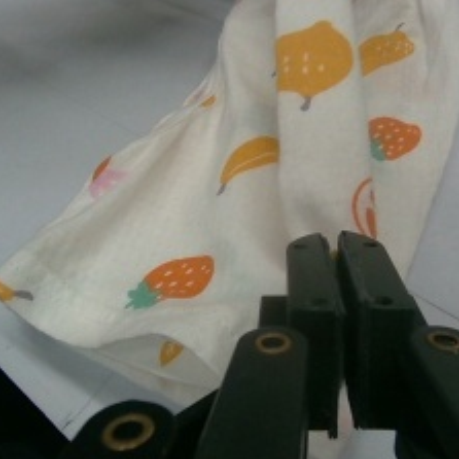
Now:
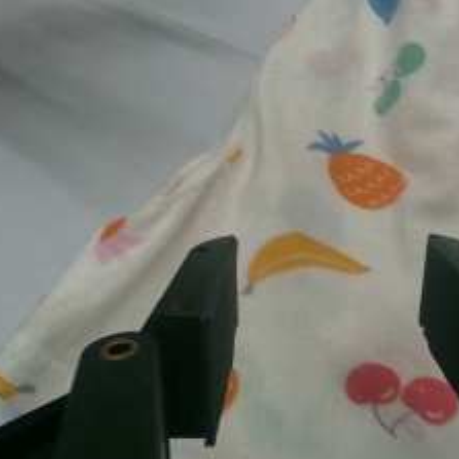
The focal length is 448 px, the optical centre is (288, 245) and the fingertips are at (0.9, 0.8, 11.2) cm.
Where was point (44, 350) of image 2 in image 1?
[38, 261]
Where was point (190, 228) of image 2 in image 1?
[172, 163]
